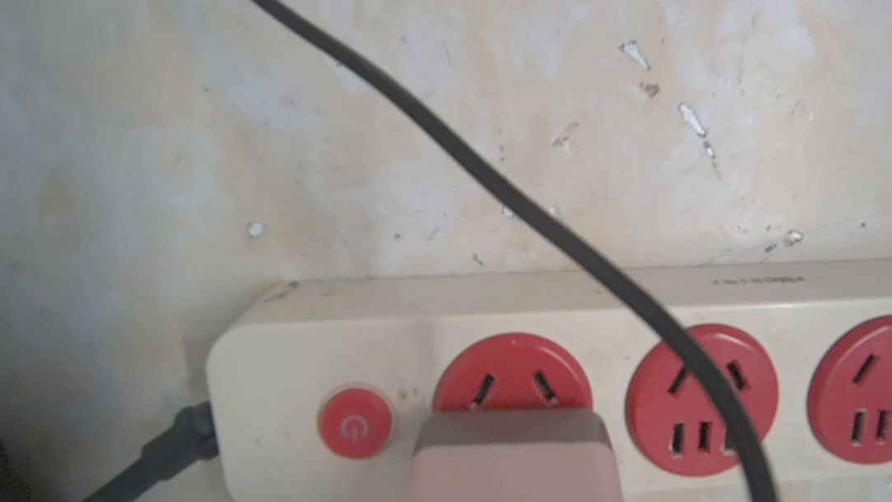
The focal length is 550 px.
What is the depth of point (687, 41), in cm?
13.5
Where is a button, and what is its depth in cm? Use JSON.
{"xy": [357, 416], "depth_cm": 12.1}
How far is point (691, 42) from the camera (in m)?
0.135
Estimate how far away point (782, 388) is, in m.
0.131
